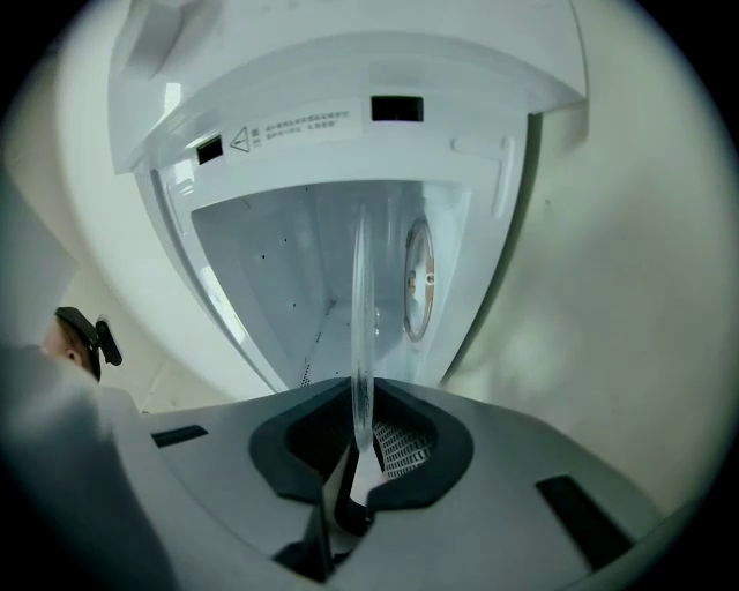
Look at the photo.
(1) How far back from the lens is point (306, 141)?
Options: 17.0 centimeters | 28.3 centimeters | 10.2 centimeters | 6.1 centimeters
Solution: 6.1 centimeters
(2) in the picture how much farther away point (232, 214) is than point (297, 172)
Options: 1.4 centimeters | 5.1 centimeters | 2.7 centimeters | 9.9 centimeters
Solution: 5.1 centimeters
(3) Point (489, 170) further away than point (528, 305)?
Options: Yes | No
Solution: No
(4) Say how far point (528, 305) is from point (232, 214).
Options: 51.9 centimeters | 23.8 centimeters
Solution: 23.8 centimeters
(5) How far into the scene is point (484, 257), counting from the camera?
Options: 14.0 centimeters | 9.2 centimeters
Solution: 9.2 centimeters
